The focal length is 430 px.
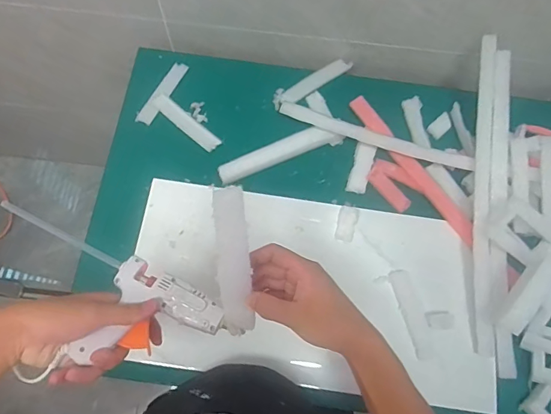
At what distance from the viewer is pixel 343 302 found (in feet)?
1.319

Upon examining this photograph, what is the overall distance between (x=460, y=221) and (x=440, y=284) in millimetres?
118

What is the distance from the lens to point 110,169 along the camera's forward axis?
29.84 inches

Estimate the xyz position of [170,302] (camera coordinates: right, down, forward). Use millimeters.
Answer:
(-104, 95, 431)

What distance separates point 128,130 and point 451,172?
592mm

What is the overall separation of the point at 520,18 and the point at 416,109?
207mm

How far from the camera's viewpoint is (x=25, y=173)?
1.574 m

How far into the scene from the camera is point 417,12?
2.535 ft

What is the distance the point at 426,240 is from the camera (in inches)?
29.16

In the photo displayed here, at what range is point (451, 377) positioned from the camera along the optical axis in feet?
2.246

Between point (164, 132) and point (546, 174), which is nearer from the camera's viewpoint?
point (546, 174)

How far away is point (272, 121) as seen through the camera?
0.797m

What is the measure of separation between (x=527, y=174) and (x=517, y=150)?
43 millimetres

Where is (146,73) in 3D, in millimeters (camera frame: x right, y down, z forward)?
(-246, -254, 827)

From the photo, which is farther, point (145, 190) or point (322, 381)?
point (145, 190)

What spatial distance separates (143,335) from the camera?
42.7 cm

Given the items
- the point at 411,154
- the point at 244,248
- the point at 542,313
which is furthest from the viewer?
the point at 411,154

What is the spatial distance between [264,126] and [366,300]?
1.167ft

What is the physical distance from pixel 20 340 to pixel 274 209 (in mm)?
433

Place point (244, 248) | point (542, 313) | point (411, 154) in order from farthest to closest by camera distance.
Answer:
point (411, 154), point (542, 313), point (244, 248)

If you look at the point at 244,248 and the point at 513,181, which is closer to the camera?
the point at 244,248

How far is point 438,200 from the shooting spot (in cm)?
76.7

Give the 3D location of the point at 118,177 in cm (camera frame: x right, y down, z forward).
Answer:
(-27.3, -5.1, 75.6)
